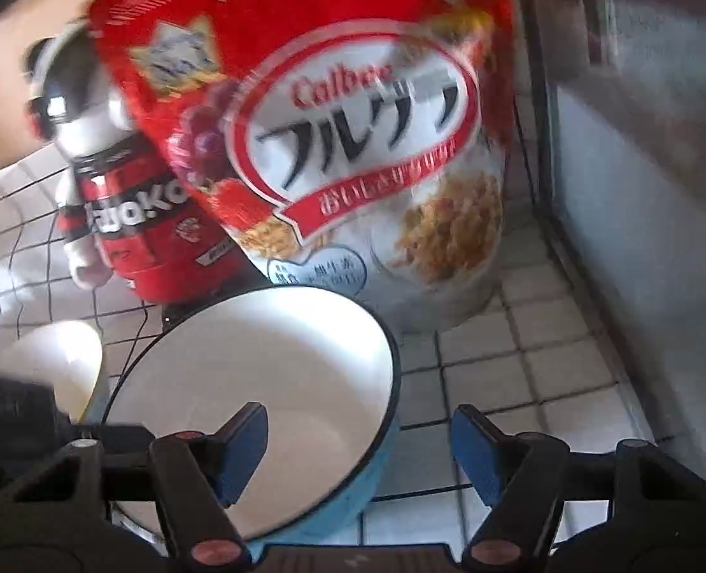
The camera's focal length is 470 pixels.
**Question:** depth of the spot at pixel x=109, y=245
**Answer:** around 11 in

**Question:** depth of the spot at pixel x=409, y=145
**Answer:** around 10 in

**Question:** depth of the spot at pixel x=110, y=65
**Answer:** around 8 in

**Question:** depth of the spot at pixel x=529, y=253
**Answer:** around 13 in

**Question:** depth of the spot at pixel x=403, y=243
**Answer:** around 10 in

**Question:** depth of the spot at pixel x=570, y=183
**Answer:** around 10 in

